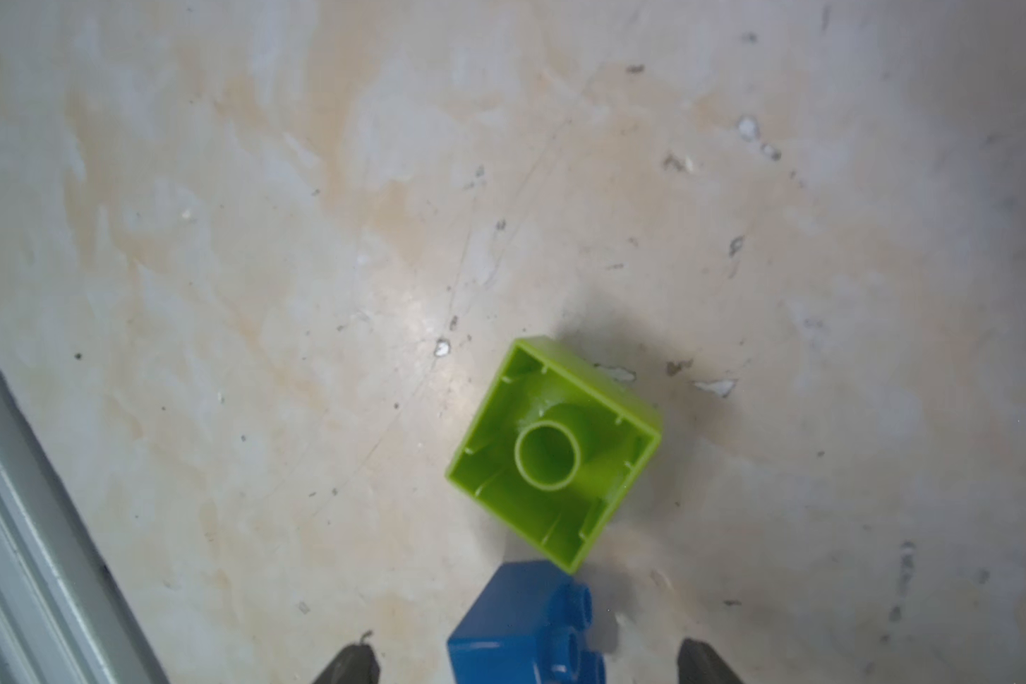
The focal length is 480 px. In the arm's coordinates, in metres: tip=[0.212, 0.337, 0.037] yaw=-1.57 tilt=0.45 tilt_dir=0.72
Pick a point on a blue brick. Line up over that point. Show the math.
Blue brick: at (524, 675)
Going straight down, the gripper lands at: (531, 656)
Offset right in the image ≈ 0.001 m
Offset up in the image ≈ 0.000 m
Image right, in the arm's axes = (cos(yaw), sin(yaw)) = (cos(-1.57), sin(-1.57)) = (0.001, -1.000)
Image up, in the arm's axes = (-sin(yaw), cos(yaw)) = (1.000, 0.001)
Move = offset right · image right + offset up · image up = 0.001 · (0.001, -1.000) + 0.000 · (1.000, 0.001) = (0.000, -0.001) m
Goal = tip + move = (0.212, 0.337) + (0.000, -0.001) = (0.212, 0.336) m
Length of the move = √(0.000² + (-0.001)²) = 0.001 m
Already lined up (within 0.02 m)? 0.001 < 0.02, so yes
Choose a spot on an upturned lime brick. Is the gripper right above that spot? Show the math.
Upturned lime brick: at (554, 452)
Going straight down, the gripper lands at: (531, 656)
Offset right in the image ≈ 0.002 m
Offset up in the image ≈ 0.036 m
Image right, in the arm's axes = (cos(yaw), sin(yaw)) = (cos(-1.57), sin(-1.57)) = (0.001, -1.000)
Image up, in the arm's axes = (-sin(yaw), cos(yaw)) = (1.000, 0.001)
Move = offset right · image right + offset up · image up = 0.002 · (0.001, -1.000) + 0.036 · (1.000, 0.001) = (0.036, -0.002) m
Goal = tip + move = (0.212, 0.337) + (0.036, -0.002) = (0.248, 0.335) m
Length of the move = √(0.036² + (-0.002)²) = 0.036 m
Lined up (within 0.02 m)? 0.036 ≥ 0.02, so no
